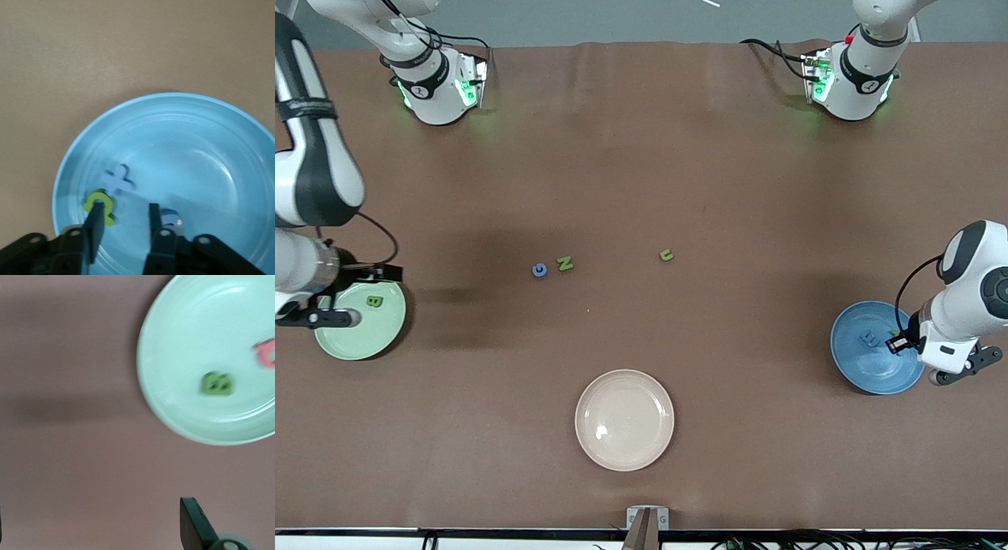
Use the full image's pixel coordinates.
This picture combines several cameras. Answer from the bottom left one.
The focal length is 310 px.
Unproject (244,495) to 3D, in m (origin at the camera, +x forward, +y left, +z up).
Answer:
(0.402, -0.133, -0.104)

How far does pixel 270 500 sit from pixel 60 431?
27.9cm

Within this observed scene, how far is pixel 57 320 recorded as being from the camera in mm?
289

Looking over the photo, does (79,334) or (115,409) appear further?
(115,409)

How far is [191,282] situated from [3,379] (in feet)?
0.696

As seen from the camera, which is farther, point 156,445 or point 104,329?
point 156,445

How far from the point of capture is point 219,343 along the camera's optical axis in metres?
0.314

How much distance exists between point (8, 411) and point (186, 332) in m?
0.208

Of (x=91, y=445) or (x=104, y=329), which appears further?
(x=91, y=445)

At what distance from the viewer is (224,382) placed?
0.327 m

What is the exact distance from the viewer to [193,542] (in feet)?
0.416

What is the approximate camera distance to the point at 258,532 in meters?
0.430

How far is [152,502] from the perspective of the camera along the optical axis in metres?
0.394

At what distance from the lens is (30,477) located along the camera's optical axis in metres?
0.363

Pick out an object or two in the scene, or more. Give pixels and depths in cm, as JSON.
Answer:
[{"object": "red letter", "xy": [272, 353], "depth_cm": 32.0}]

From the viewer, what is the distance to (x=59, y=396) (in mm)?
323

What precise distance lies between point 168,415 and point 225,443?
0.070 m

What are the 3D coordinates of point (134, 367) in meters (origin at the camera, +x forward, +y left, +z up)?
(0.317, 0.004, 0.047)
